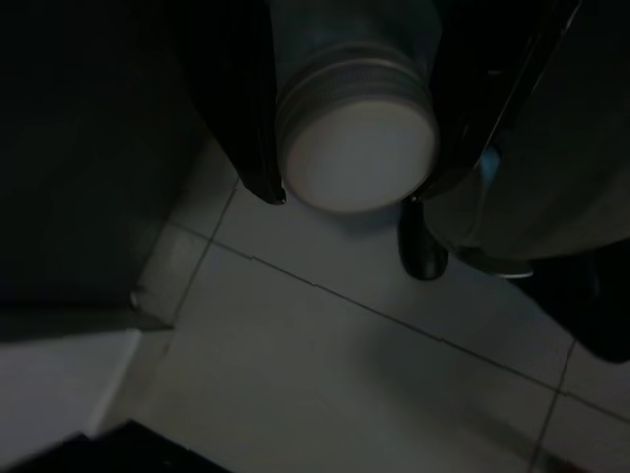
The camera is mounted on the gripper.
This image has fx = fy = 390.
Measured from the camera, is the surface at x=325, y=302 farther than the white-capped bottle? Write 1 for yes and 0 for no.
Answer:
1
